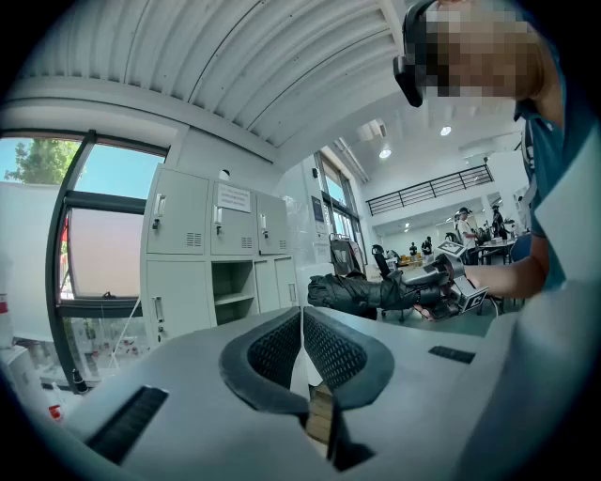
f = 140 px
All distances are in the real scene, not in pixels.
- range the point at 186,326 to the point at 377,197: 7.25 m
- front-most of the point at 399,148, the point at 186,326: The point at 186,326
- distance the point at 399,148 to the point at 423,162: 1.18 m
